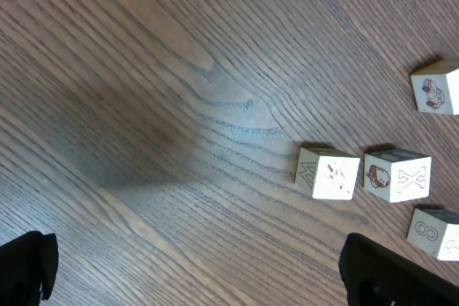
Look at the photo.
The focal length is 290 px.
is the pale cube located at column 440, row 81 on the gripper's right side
yes
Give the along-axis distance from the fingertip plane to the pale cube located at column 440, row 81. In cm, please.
12.4 centimeters
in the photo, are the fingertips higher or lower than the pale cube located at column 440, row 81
lower
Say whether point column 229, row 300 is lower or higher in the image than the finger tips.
lower
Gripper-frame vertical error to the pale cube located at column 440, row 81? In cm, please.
up 2.8 centimeters
